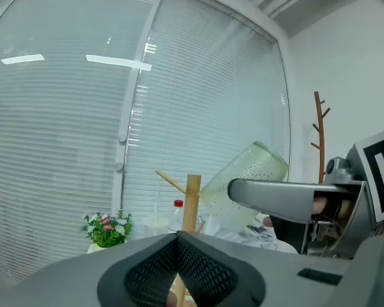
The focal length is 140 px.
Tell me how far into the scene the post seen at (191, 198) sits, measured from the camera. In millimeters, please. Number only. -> 193
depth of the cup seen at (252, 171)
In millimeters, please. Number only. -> 154
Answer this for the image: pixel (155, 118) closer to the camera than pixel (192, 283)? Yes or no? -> No.
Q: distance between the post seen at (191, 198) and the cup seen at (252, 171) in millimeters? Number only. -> 91
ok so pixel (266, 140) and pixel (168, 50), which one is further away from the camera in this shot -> pixel (266, 140)
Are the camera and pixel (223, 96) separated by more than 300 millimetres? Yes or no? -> Yes.
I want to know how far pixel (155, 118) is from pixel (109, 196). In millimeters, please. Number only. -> 369
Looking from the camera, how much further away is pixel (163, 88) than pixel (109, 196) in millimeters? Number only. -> 125
